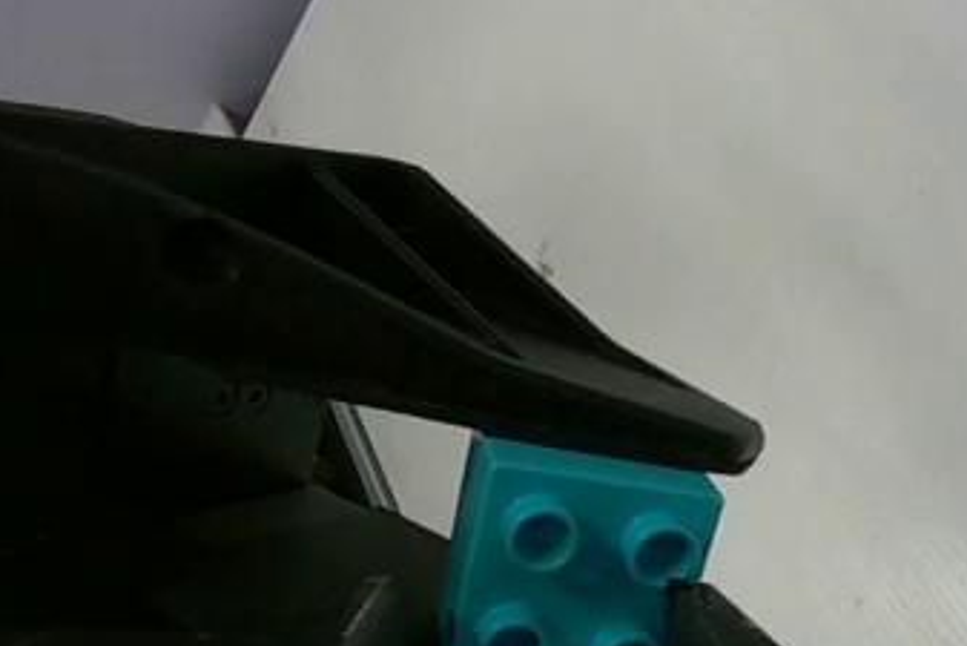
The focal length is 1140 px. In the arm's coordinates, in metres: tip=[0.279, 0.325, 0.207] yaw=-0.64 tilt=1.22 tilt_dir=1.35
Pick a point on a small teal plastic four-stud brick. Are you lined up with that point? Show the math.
Small teal plastic four-stud brick: at (578, 575)
Going straight down, the gripper lands at: (532, 601)
Error right in the image ≈ 0.005 m
Error up in the image ≈ 0.003 m
Image right, in the arm's axes = (cos(yaw), sin(yaw)) = (cos(-0.64), sin(-0.64)) = (0.802, -0.597)
Image up, in the arm's axes = (-sin(yaw), cos(yaw)) = (0.597, 0.802)
Move = error right × image right + error up × image up = 0.005 × (0.802, -0.597) + 0.003 × (0.597, 0.802) = (0.006, -0.001) m
Target = tip + move = (0.279, 0.325) + (0.006, -0.001) = (0.285, 0.324) m
Length of the move = √(0.006² + (-0.001)²) = 0.006 m
Lined up (within 0.02 m)? 0.006 < 0.02, so yes
